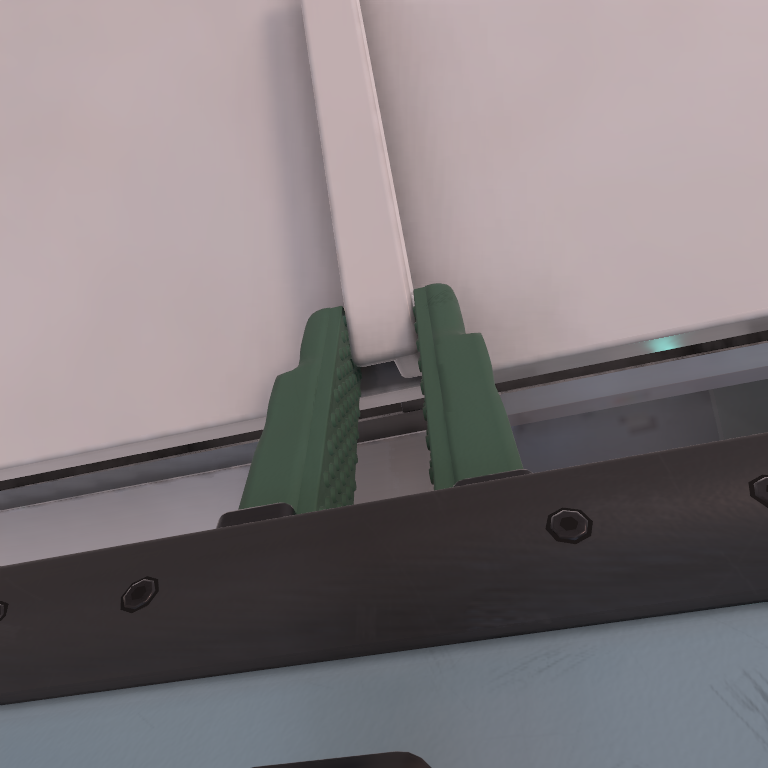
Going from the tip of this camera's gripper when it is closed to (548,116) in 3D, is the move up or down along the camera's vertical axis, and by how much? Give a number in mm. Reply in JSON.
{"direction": "up", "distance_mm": 69}

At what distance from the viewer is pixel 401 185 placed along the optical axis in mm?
176

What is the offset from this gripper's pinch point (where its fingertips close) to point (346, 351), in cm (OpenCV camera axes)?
(-1.0, 0.8, -1.6)

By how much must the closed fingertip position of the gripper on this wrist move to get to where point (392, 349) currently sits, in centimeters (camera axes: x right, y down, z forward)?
(0.2, 0.7, -1.5)

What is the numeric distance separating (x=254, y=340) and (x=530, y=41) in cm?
13.5

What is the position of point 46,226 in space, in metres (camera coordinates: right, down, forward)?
(-0.123, -0.057, 0.199)

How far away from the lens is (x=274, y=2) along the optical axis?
209 mm

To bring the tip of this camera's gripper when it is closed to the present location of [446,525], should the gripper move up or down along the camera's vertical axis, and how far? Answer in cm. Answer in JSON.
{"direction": "down", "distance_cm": 3.2}

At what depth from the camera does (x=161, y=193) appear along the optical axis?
0.193m

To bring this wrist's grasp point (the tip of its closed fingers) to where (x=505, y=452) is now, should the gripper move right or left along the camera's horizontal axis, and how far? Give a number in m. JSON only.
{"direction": "right", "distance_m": 0.019}

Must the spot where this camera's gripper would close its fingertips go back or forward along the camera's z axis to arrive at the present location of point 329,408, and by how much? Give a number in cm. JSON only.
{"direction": "back", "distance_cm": 4.2}

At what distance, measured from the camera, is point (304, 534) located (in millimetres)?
66

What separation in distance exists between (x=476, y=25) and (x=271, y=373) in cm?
13.9

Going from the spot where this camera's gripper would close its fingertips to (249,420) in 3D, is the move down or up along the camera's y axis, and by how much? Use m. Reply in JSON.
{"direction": "down", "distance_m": 0.027}

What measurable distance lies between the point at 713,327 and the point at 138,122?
0.207m

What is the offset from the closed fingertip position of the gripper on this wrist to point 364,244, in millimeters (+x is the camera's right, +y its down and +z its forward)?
(-6, -22, -5)

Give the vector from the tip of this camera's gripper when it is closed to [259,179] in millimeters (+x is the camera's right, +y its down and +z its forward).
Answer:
(-43, -54, 35)

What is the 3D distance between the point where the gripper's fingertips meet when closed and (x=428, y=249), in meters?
0.033

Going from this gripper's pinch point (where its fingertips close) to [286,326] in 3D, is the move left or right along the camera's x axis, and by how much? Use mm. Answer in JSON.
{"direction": "left", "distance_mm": 31}

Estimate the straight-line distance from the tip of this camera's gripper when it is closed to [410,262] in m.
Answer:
0.028
